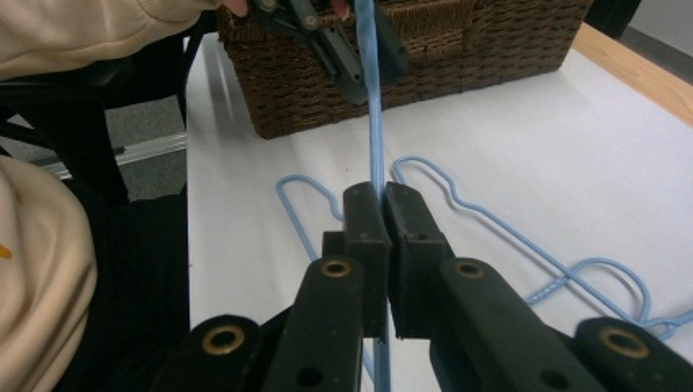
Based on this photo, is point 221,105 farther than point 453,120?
Yes

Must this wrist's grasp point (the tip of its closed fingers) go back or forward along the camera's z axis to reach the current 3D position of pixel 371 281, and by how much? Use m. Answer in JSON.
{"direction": "back", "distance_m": 0.034}

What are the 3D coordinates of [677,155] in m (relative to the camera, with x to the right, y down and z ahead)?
(0.312, -0.037, 0.332)

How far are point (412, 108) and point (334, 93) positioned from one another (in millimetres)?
93

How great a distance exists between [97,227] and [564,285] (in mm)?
478

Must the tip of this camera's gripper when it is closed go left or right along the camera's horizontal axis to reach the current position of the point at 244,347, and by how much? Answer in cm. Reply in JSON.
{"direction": "left", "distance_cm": 2.5}

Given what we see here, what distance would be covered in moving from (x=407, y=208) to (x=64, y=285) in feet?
1.20

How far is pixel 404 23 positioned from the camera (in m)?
0.32

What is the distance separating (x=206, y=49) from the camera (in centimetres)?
50.1

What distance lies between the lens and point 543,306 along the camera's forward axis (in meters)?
0.25

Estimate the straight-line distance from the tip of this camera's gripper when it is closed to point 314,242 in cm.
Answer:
19.0

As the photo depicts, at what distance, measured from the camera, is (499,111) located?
1.271 feet

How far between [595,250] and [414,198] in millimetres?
255

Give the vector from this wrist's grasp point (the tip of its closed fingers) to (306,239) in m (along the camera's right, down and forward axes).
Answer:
(-0.042, 0.030, 0.186)

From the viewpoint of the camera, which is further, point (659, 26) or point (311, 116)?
point (659, 26)

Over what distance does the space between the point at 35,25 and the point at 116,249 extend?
0.784 feet

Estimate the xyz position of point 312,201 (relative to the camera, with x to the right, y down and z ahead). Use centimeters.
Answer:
(-3.0, 0.6, 32.4)

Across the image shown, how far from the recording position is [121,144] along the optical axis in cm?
142.8

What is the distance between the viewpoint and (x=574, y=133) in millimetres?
360

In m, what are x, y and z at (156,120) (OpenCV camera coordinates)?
(-0.811, -0.322, 1.511)

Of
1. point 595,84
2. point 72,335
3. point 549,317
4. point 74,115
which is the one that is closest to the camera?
point 549,317

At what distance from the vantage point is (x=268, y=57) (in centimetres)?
31.3

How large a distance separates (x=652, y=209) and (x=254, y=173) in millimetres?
355

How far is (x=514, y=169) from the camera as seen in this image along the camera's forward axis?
335 millimetres

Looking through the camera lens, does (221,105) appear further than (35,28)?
Yes

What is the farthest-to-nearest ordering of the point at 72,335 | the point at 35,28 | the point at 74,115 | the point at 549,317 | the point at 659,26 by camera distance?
the point at 659,26 → the point at 74,115 → the point at 72,335 → the point at 35,28 → the point at 549,317

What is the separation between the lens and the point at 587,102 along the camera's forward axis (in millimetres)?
389
